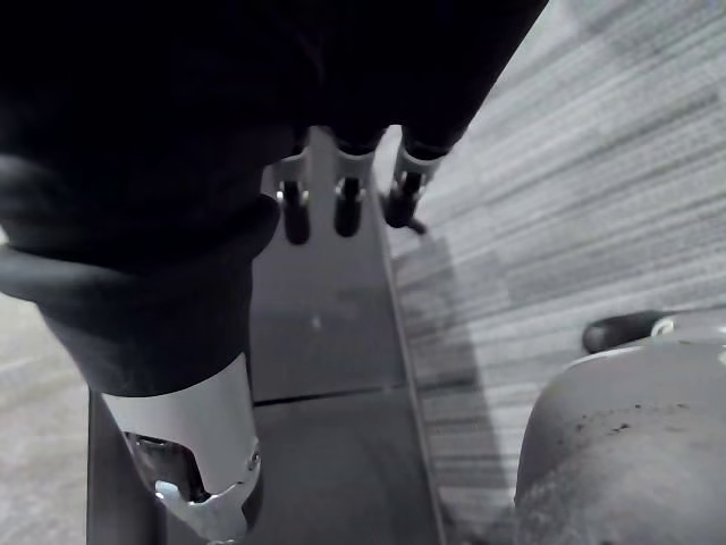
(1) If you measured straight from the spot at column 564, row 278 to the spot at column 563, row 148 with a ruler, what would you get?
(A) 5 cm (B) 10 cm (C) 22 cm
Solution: (C) 22 cm
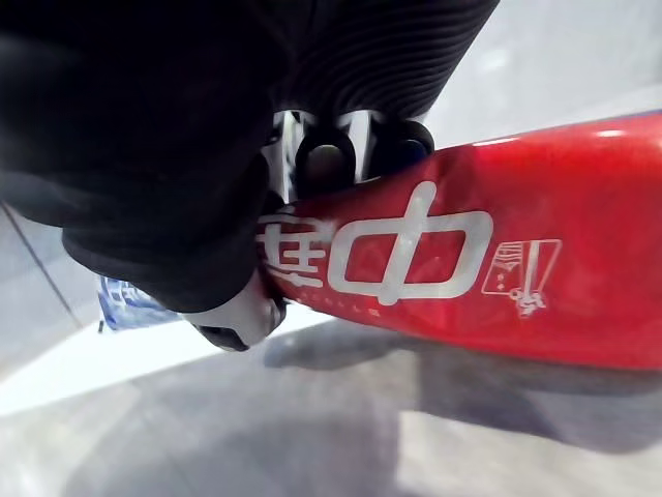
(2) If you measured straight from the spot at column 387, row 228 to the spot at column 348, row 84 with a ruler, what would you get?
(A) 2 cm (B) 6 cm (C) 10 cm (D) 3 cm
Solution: (D) 3 cm
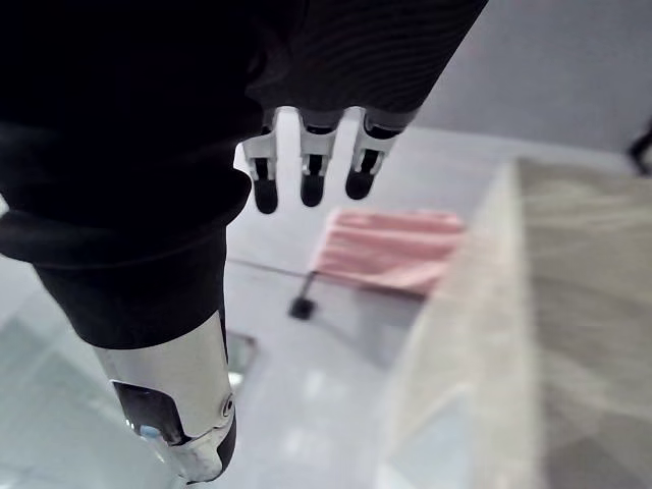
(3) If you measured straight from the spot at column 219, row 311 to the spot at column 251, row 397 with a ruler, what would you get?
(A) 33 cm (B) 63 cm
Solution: (B) 63 cm
